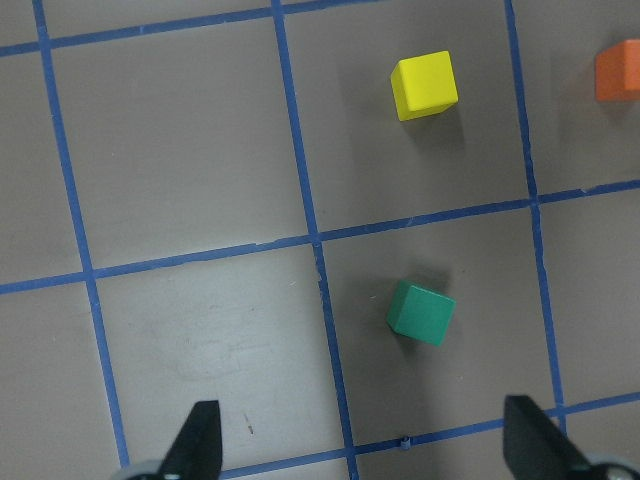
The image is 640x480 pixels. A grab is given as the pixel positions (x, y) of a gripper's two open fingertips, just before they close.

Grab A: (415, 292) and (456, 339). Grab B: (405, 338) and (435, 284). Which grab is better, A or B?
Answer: B

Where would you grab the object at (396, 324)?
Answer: [[403, 338], [428, 278]]

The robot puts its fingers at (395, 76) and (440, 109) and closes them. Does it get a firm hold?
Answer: No

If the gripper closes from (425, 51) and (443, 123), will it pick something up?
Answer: Yes

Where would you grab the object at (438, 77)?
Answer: [[386, 67], [449, 118]]

